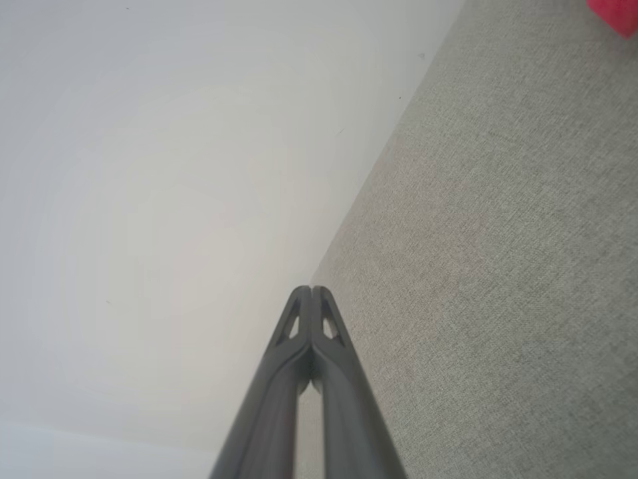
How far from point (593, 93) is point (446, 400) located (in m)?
0.175

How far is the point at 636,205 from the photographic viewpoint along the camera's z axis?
129mm

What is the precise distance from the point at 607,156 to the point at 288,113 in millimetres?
451

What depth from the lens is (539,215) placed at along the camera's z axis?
168 mm

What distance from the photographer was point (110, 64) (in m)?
0.412

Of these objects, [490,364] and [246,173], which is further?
[246,173]

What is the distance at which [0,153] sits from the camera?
1.373 ft

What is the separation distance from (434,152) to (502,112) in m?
0.062

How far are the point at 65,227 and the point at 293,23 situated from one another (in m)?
0.474

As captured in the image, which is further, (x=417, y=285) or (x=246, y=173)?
(x=246, y=173)

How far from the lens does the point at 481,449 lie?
0.157 meters

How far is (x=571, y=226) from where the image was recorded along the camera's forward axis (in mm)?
151

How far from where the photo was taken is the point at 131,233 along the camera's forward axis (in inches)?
22.08

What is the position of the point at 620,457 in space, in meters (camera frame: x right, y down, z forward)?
(0.105, 0.076, 0.111)

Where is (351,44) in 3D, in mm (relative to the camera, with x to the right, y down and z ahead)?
(48, -290, 485)

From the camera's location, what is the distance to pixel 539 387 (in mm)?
143

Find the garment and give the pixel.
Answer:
(624, 13)
